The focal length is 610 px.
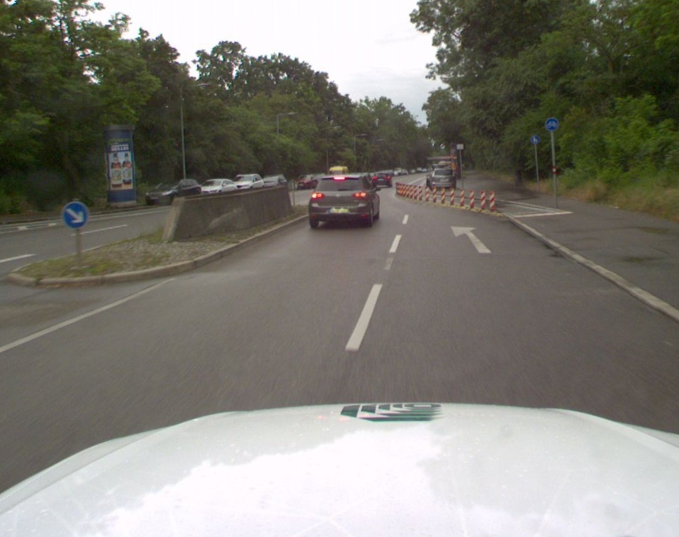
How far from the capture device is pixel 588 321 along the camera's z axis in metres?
6.22

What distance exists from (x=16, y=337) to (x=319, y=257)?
18.9 ft

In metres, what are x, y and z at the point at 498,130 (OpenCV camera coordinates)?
(9.17, -7.81, 33.70)

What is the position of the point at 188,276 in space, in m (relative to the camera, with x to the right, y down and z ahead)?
(-2.31, 0.07, 9.86)

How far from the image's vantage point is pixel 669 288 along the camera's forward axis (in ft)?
23.6

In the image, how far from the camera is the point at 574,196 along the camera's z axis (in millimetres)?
23448

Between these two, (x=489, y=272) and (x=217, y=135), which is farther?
(x=217, y=135)

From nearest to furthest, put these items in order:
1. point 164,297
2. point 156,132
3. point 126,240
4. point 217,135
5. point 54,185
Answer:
1. point 164,297
2. point 126,240
3. point 54,185
4. point 156,132
5. point 217,135

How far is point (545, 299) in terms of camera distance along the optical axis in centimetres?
725

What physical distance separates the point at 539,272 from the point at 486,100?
1097 inches

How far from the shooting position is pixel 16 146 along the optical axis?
98.2ft

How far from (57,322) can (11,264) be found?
608 centimetres

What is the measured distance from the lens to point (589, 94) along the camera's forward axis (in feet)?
92.2

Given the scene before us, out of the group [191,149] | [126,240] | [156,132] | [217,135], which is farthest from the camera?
[217,135]

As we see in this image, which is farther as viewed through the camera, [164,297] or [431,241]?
[431,241]

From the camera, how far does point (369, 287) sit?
330 inches

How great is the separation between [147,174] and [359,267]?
39006mm

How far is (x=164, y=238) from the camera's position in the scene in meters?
12.9

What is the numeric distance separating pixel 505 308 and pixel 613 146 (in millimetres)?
16764

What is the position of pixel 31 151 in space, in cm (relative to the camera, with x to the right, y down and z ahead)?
(-1450, -560, 2965)

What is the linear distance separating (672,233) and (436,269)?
18.0 ft

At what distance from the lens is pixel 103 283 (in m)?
9.32

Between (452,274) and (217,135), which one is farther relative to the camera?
(217,135)
